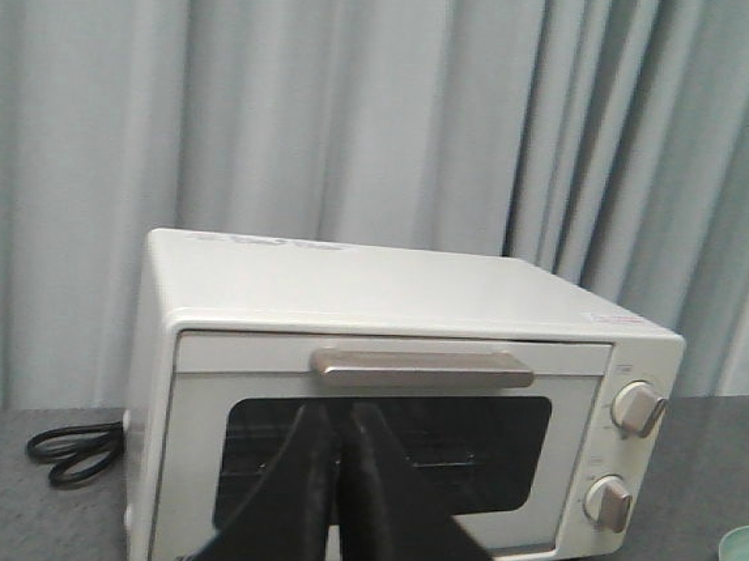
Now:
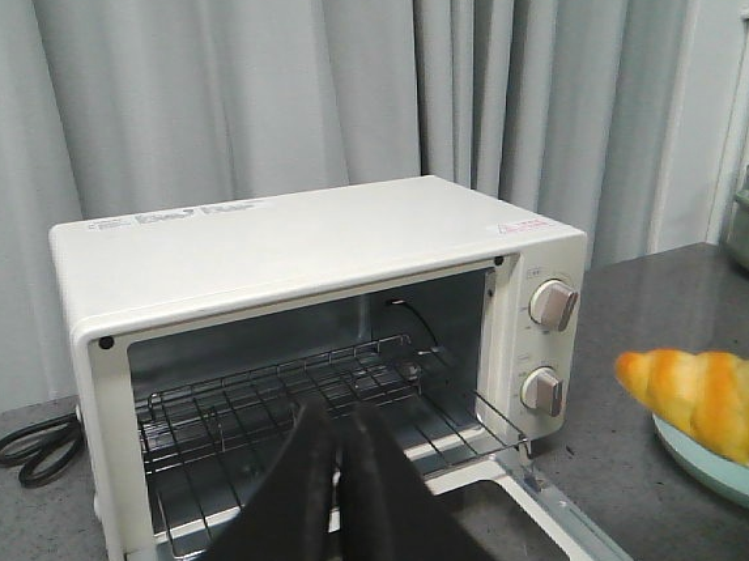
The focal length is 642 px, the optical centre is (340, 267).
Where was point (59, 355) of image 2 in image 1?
[113, 363]
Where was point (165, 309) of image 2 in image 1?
[256, 316]
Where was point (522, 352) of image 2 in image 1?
[595, 453]
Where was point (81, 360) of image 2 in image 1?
[167, 348]
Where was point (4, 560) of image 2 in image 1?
[19, 553]
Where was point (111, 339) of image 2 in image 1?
[202, 333]
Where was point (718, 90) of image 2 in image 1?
out of view
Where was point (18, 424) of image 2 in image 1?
[58, 423]
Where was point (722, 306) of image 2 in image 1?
out of view
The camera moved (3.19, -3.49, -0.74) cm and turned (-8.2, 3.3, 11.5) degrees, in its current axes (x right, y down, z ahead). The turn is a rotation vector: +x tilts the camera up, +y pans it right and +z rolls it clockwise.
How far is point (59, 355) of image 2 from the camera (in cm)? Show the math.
In image 1: (113, 363)
Lens distortion: small
With the camera's turn undone = (113, 363) rotated by (8.2, -3.3, -11.5) degrees = (90, 319)
Parallax in y = 319 − 355 = -36 px
Pixels from centre = 319 − 267 = 52 px
Depth = (focal length × move down − pixels from centre × move ahead) ÷ parallax = (642 × (-3.49) − 52 × (-0.74)) ÷ (-36) = (-2240.58 − (-38.48)) ÷ (-36) = -2202.1 ÷ (-36) = 61.2 cm
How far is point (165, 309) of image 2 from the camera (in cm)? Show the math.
In image 1: (256, 316)
Lens distortion: small
With the camera's turn undone = (256, 316) rotated by (8.2, -3.3, -11.5) degrees = (221, 244)
Parallax in y = 244 − 309 = -65 px
Pixels from centre = 244 − 267 = -23 px
Depth = (focal length × move down − pixels from centre × move ahead) ÷ parallax = (642 × (-3.49) − (-23) × (-0.74)) ÷ (-65) = (-2240.58 − 17.02) ÷ (-65) = -2257.6 ÷ (-65) = 34.7 cm
